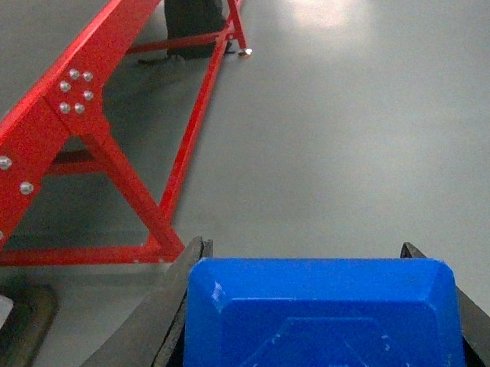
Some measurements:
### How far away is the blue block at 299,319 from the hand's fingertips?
It's 4.0 centimeters.

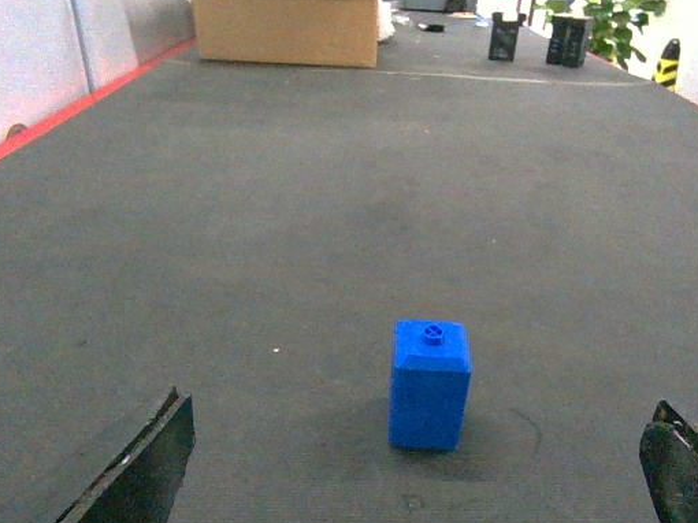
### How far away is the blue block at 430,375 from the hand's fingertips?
It's 22.1 centimeters.

